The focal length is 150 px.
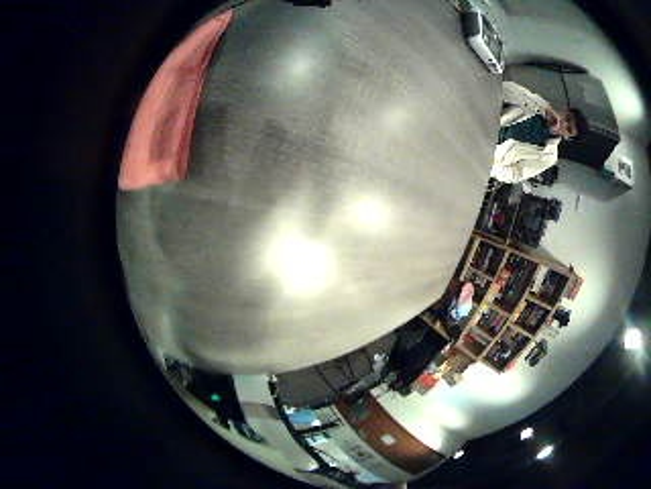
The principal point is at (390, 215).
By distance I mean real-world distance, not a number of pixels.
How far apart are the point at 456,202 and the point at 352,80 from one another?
28.2 centimetres

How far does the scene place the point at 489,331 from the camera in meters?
1.39

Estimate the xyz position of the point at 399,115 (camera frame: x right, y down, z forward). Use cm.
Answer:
(1.1, -12.1, 16.5)

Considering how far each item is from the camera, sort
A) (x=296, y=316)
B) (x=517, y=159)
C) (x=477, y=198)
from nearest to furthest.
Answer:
(x=296, y=316)
(x=477, y=198)
(x=517, y=159)

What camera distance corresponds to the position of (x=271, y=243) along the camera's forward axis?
12.0 centimetres

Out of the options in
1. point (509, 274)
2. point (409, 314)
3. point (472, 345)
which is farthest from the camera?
point (472, 345)

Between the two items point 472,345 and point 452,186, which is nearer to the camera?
point 452,186

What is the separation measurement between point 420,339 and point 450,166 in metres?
2.17

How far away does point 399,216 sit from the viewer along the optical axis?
0.703 ft

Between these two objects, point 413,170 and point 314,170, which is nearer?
point 314,170

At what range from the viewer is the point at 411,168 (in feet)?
0.66

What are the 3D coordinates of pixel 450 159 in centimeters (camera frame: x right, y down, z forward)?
(10.7, -9.9, 25.3)

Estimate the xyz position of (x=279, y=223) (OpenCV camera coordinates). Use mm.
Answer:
(-102, 7, 121)

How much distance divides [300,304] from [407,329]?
2.03 meters

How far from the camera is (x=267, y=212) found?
112 millimetres

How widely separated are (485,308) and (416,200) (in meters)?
1.98

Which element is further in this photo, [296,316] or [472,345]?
[472,345]

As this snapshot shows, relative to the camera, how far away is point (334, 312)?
19.1 centimetres

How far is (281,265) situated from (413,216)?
0.610 ft

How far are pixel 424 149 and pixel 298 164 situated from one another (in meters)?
0.16

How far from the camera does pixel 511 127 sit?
2.185 feet

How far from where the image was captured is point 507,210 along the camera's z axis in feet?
5.13

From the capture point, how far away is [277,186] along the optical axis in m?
0.11
